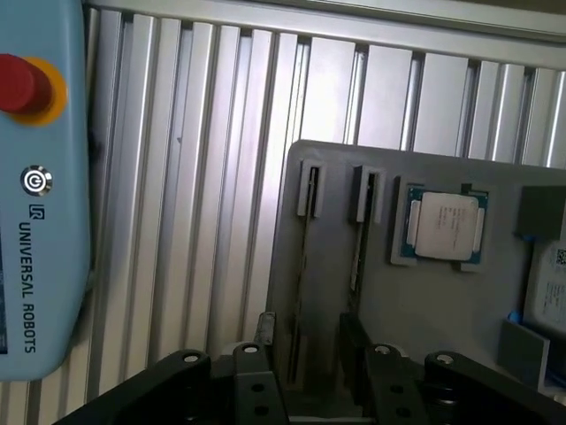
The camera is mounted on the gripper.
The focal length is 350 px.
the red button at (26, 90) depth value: 17.5 centimeters
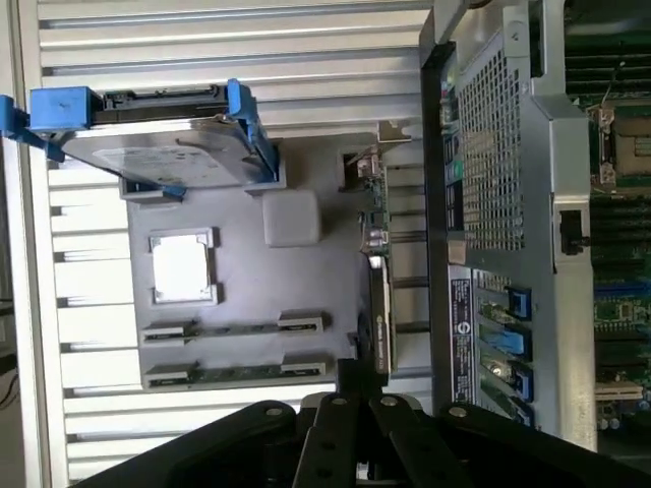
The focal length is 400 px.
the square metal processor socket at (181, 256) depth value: 32.4 centimeters
